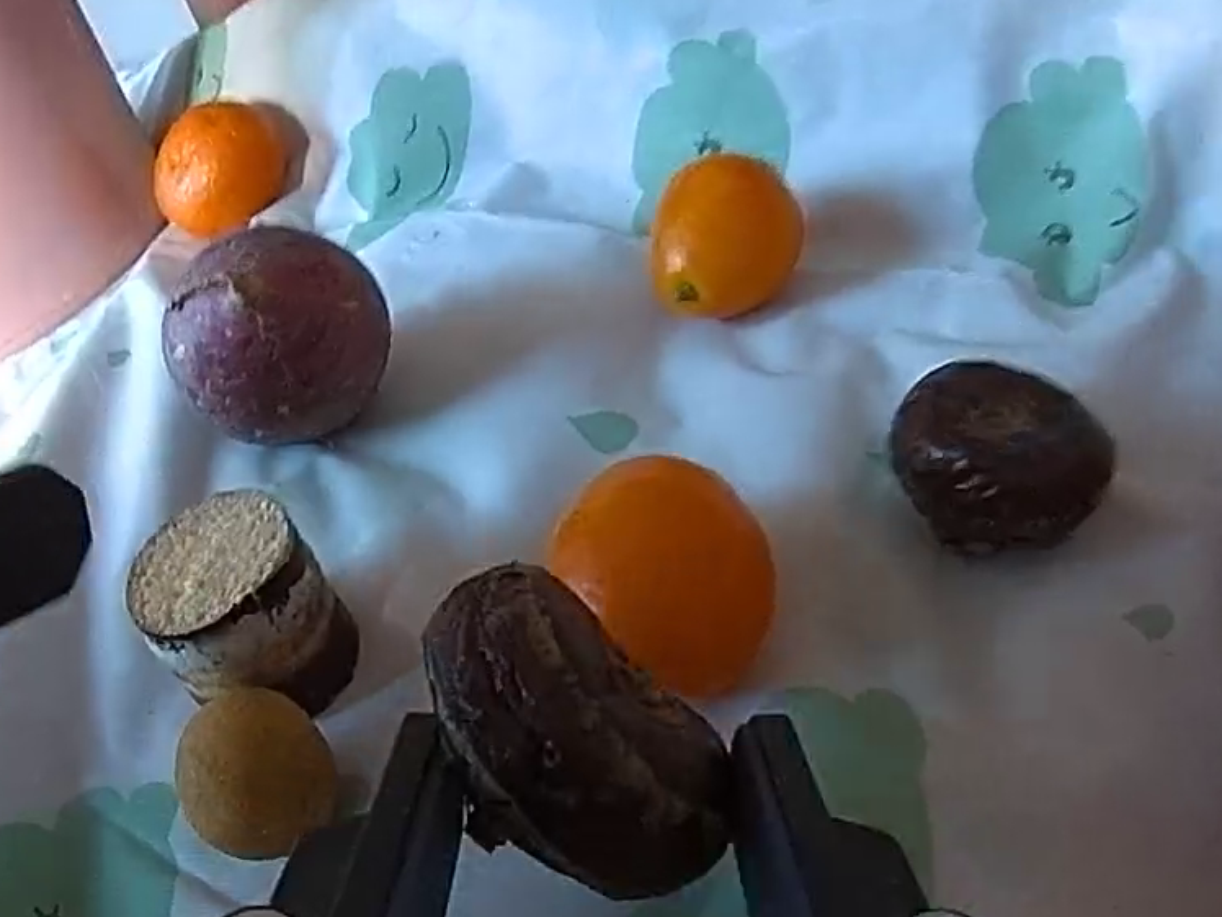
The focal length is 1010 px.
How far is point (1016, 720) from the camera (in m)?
0.14
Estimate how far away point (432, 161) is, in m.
0.29
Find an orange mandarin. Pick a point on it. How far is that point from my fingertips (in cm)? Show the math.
Where the fingertips would meet: pixel (596, 762), depth ≈ 12.9 cm
Orange mandarin: pixel (660, 571), depth ≈ 14.7 cm
Ahead = object depth - fingertip depth = 14.7 - 12.9 = 1.8 cm
Right of the fingertips ≈ 0.9 cm
Down from the fingertips ≈ -2.4 cm
Distance = √(ahead² + right² + down²) = √(1.8² + 0.9² + (-2.4)²) = 3.1 cm
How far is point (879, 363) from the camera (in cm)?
20.3
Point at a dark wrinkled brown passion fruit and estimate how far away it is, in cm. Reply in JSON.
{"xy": [579, 751], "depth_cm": 10.3}
